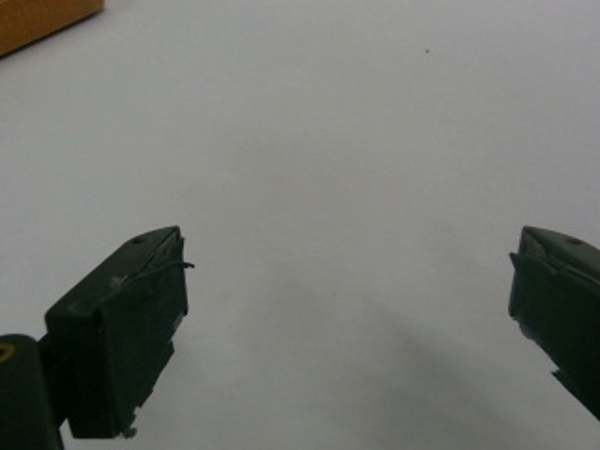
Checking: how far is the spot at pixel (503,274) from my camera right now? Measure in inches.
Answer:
It's about 5.5 in away.
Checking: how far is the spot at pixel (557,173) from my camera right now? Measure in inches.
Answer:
It's about 6.5 in away.
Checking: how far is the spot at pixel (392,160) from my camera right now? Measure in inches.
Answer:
It's about 6.4 in away.
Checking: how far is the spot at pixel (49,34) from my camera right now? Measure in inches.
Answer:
It's about 7.6 in away.
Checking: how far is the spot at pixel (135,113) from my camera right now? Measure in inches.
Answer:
It's about 6.7 in away.
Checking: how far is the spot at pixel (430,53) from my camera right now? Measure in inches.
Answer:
It's about 8.0 in away.
